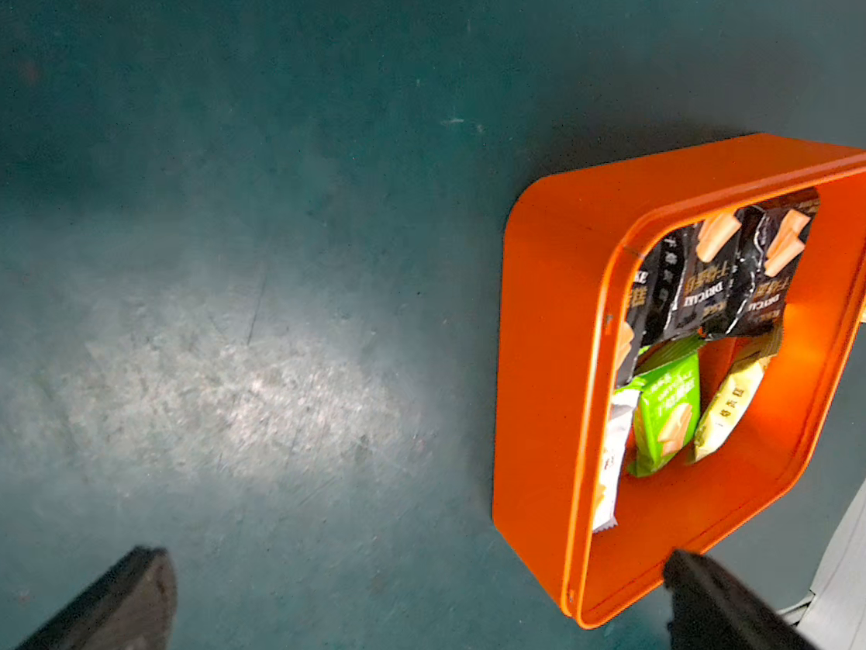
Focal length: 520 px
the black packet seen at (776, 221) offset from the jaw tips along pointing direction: 16.3 cm.
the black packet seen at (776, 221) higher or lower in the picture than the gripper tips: Higher.
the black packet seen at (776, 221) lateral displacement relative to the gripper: 16.1 cm right.
